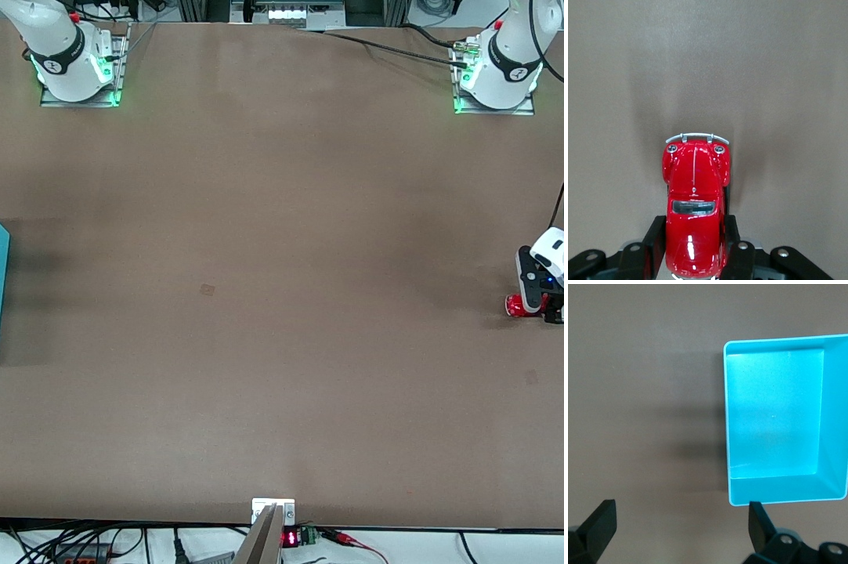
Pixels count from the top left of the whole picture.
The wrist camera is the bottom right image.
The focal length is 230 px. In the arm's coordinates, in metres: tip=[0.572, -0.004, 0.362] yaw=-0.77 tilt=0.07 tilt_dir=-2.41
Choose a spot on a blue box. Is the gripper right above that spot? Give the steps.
Blue box: pixel (838, 425)
Spot straight below the gripper: (694, 420)
Error right in the image ~ 0.296 m
Error up in the image ~ 0.002 m
Image right, in the arm's axes = (cos(yaw), sin(yaw)) = (cos(-0.77), sin(-0.77)) = (0.718, -0.696)
Image up, in the arm's axes = (-sin(yaw), cos(yaw)) = (0.696, 0.718)
Move = error right * image right + error up * image up = 0.296 * (0.718, -0.696) + 0.002 * (0.696, 0.718) = (0.214, -0.205) m
New position = tip + move = (0.572, -0.004) + (0.214, -0.205) = (0.786, -0.209) m
Distance to move = sqrt(0.214**2 + (-0.205)**2) = 0.296 m
Lined up (within 0.02 m)? 0.296 >= 0.02, so no
